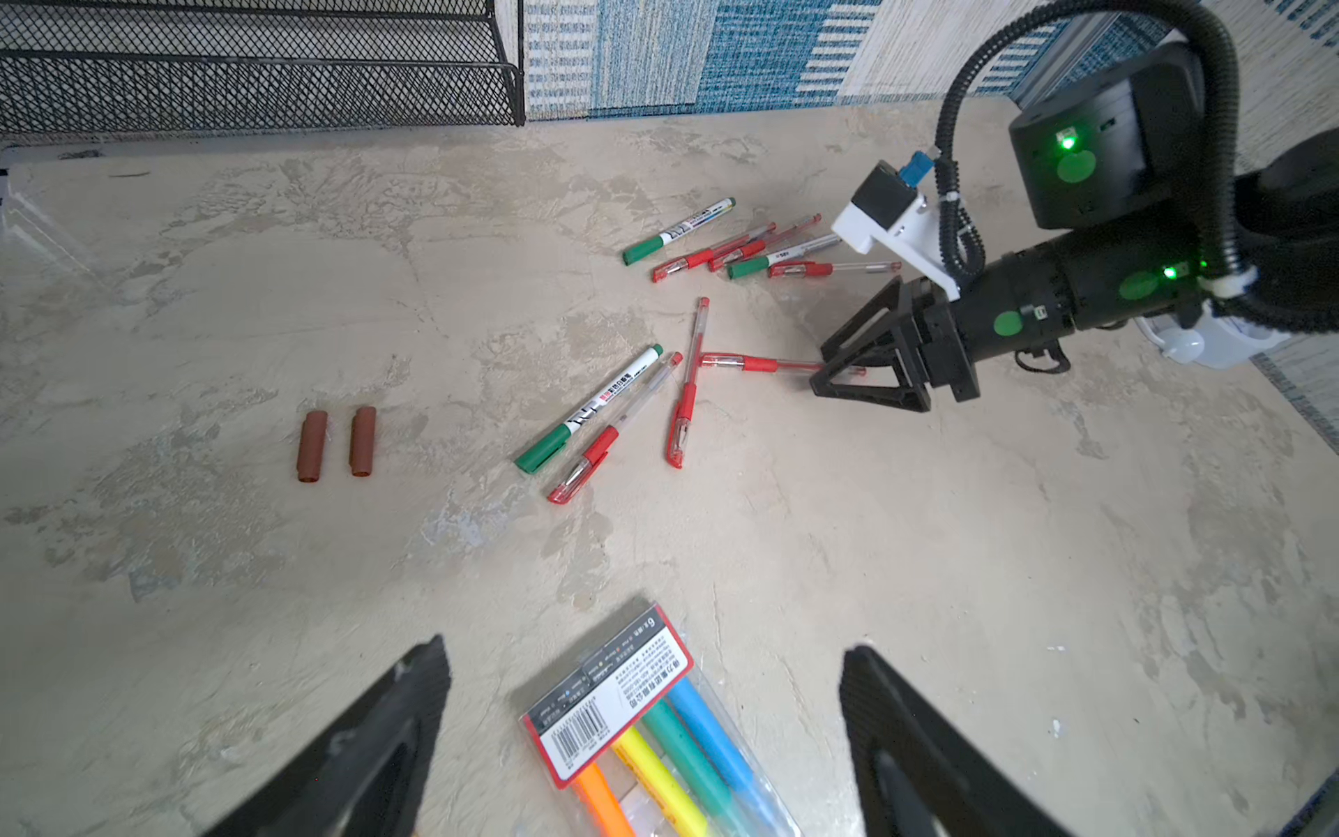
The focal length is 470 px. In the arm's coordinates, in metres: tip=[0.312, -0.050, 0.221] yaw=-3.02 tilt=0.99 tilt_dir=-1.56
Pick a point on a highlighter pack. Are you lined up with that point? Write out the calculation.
Highlighter pack: pixel (616, 695)
Spot straight below the gripper: (582, 683)
Gap right in the image ≈ 0.019 m
Gap up in the image ≈ -0.005 m
Image right, in the arm's axes = (cos(yaw), sin(yaw)) = (cos(-3.02), sin(-3.02)) = (-0.993, -0.121)
Image up, in the arm's axes = (-sin(yaw), cos(yaw)) = (0.121, -0.993)
Move = gap right × image right + gap up × image up = 0.019 × (-0.993, -0.121) + (-0.005) × (0.121, -0.993) = (-0.019, 0.003) m
Target = tip + move = (0.312, -0.050) + (-0.019, 0.003) = (0.293, -0.047) m
Length of the move = √((-0.019)² + 0.003²) = 0.019 m
Lined up (within 0.02 m)? 0.019 < 0.02, so yes
